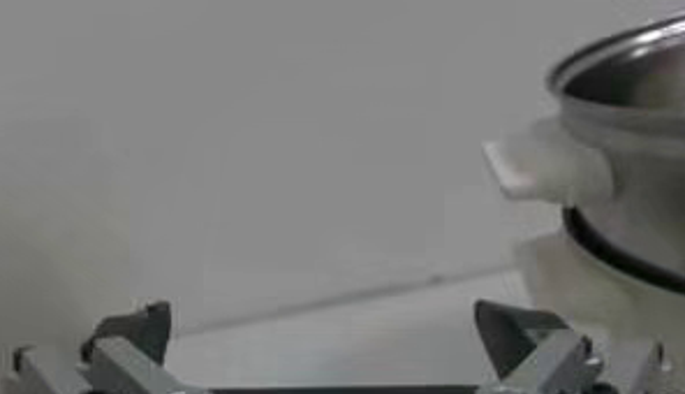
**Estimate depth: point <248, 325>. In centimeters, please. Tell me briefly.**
72.9 centimetres, roughly.

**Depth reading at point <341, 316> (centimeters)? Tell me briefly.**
Depth: 70.4 centimetres.

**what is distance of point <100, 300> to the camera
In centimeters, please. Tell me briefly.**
Roughly 73.9 centimetres.

